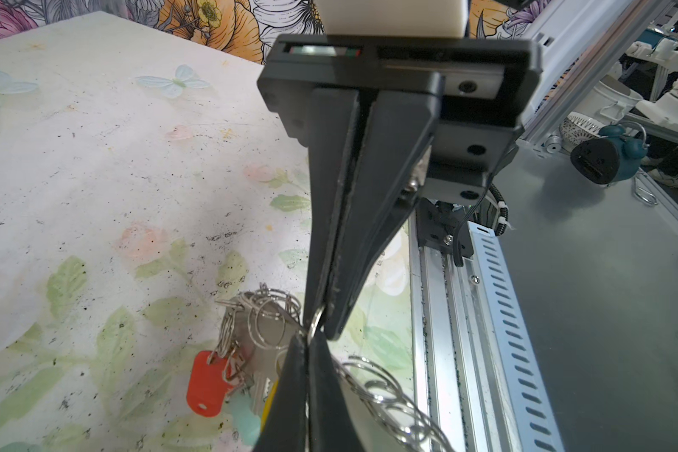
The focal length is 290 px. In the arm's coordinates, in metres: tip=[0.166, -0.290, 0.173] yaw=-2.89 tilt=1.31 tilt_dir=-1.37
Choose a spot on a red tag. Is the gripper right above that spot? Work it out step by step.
Red tag: pixel (207, 391)
Spot straight below the gripper: (263, 446)
Error right in the image: about -0.045 m
Error up in the image: about 0.028 m
Image right, in the arm's axes = (cos(yaw), sin(yaw)) = (cos(-2.89), sin(-2.89)) = (-0.969, -0.249)
Image up, in the arm's axes = (-sin(yaw), cos(yaw)) = (0.249, -0.969)
Move = error right * image right + error up * image up = -0.045 * (-0.969, -0.249) + 0.028 * (0.249, -0.969) = (0.051, -0.016) m
New position = tip + move = (0.166, -0.290) + (0.051, -0.016) = (0.217, -0.306) m
Length of the move = sqrt(0.051^2 + (-0.016)^2) = 0.053 m
Lined up (within 0.02 m)? 0.053 >= 0.02, so no
